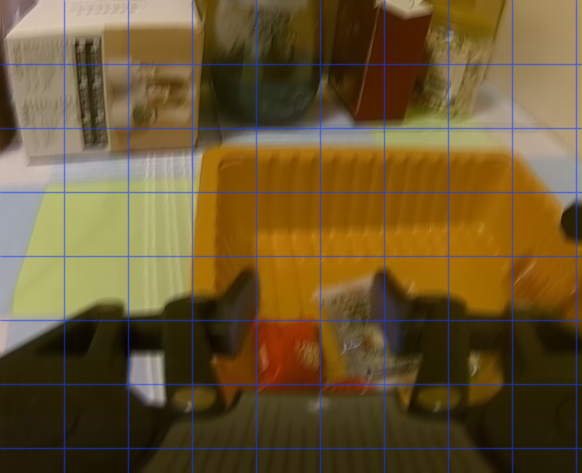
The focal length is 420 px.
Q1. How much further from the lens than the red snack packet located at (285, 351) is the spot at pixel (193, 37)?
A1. 9.2 centimeters

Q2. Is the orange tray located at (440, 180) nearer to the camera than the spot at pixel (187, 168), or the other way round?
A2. the orange tray located at (440, 180)

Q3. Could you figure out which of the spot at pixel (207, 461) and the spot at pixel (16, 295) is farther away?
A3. the spot at pixel (16, 295)

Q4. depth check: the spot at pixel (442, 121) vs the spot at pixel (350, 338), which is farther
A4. the spot at pixel (442, 121)

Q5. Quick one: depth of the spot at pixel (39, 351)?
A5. 7.5 centimeters

